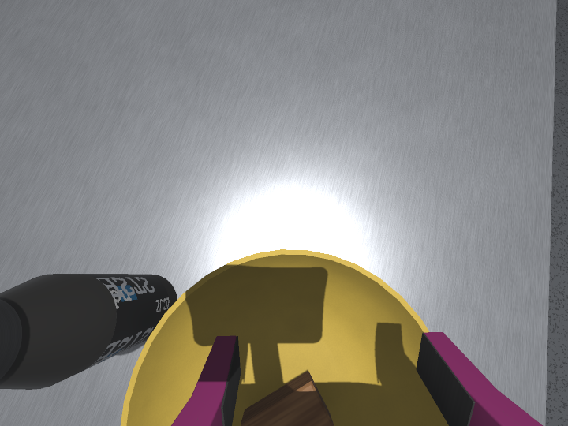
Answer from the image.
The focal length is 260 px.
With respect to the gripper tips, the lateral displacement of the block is 0.6 inches left.
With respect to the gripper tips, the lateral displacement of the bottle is 4.1 inches left.
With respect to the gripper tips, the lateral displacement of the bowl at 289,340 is 0.6 inches left.
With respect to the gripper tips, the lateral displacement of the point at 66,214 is 7.7 inches left.
